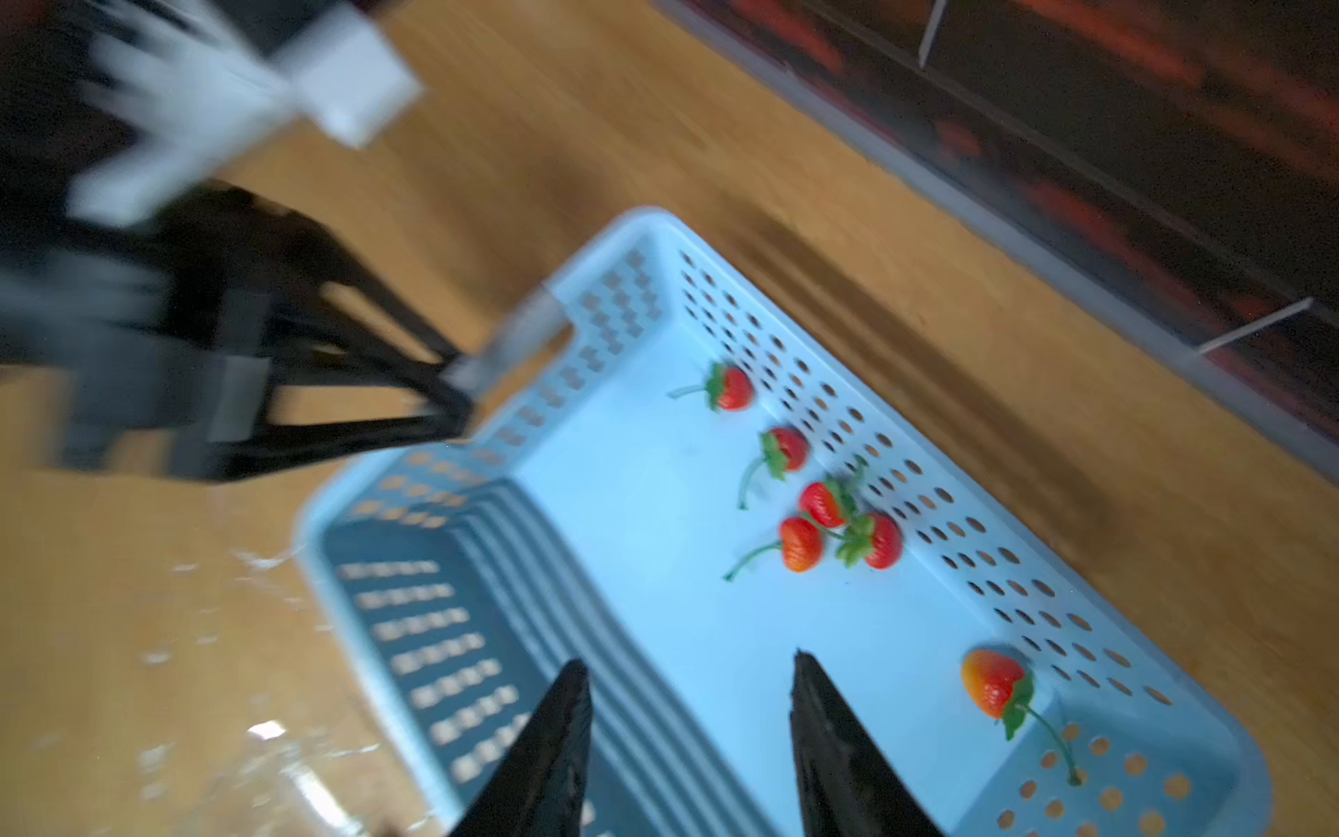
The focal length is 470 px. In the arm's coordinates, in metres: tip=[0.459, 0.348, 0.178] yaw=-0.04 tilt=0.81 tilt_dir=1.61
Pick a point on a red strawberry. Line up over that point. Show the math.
Red strawberry: pixel (727, 388)
Spot straight below the gripper: (698, 631)
Error right in the image ≈ 0.018 m
Error up in the image ≈ 0.121 m
Image right, in the arm's axes = (cos(yaw), sin(yaw)) = (cos(-0.04), sin(-0.04)) = (0.999, -0.040)
Image up, in the arm's axes = (-sin(yaw), cos(yaw)) = (0.040, 0.999)
Move = error right · image right + error up · image up = 0.018 · (0.999, -0.040) + 0.121 · (0.040, 0.999) = (0.023, 0.120) m
Target = tip + move = (0.459, 0.348) + (0.023, 0.120) = (0.482, 0.468) m
Length of the move = √(0.023² + 0.120²) = 0.122 m
Lined up to begin with (within 0.02 m)? 0.122 ≥ 0.02, so no
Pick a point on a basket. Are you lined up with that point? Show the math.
Basket: pixel (518, 550)
Spot straight below the gripper: (698, 631)
Error right in the image ≈ -0.104 m
Error up in the image ≈ 0.038 m
Image right, in the arm's axes = (cos(yaw), sin(yaw)) = (cos(-0.04), sin(-0.04)) = (0.999, -0.040)
Image up, in the arm's axes = (-sin(yaw), cos(yaw)) = (0.040, 0.999)
Move = error right · image right + error up · image up = -0.104 · (0.999, -0.040) + 0.038 · (0.040, 0.999) = (-0.102, 0.042) m
Target = tip + move = (0.459, 0.348) + (-0.102, 0.042) = (0.357, 0.390) m
Length of the move = √((-0.102)² + 0.042²) = 0.110 m
Lined up (within 0.02 m)? 0.110 ≥ 0.02, so no
